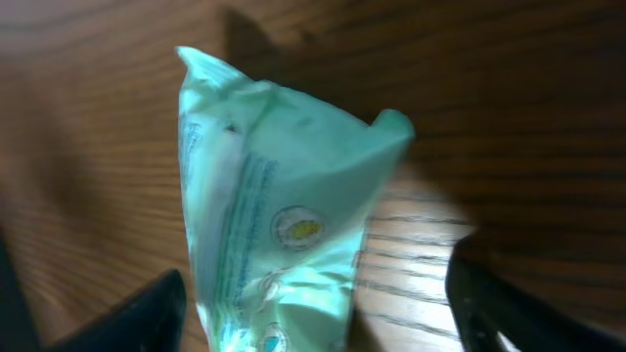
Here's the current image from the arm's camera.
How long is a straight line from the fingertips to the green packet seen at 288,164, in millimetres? 40
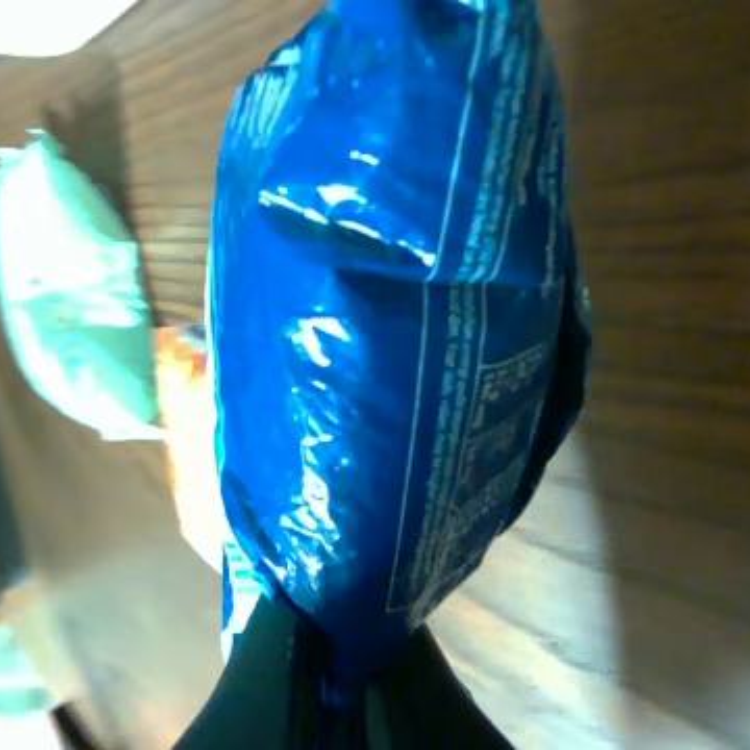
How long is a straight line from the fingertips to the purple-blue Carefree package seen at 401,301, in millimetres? 54
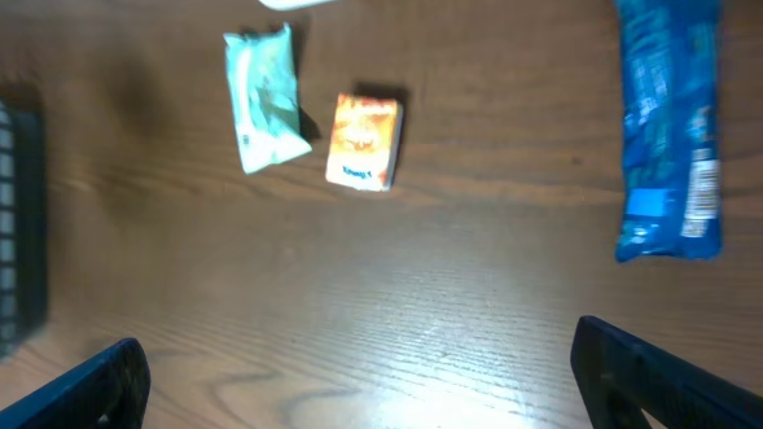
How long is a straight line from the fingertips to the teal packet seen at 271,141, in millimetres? 313
